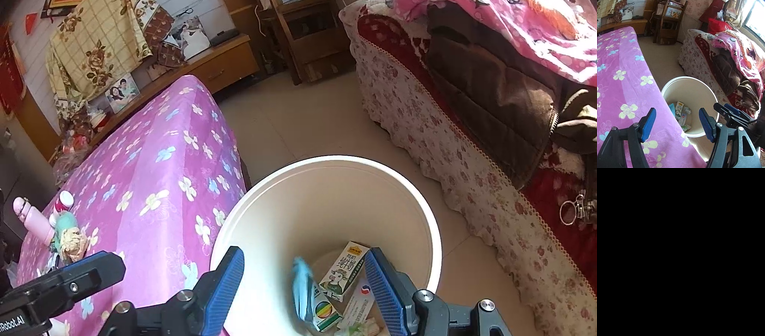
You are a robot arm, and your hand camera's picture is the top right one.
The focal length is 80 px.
What distance is the pink flowered bed @ (612, 77) from the camera at, in inches? A rough figure will do. 6
Find the distance between the pink flowered bed @ (612, 77) and the spot at pixel (645, 70). In inches, please. A rough figure will do. 4
How far does the spot at pixel (697, 112) lie from the point of view of this shot, in inches? A rough figure will do. 18
What is the depth value of the spot at pixel (700, 152), in inches? A rough figure will do. 18
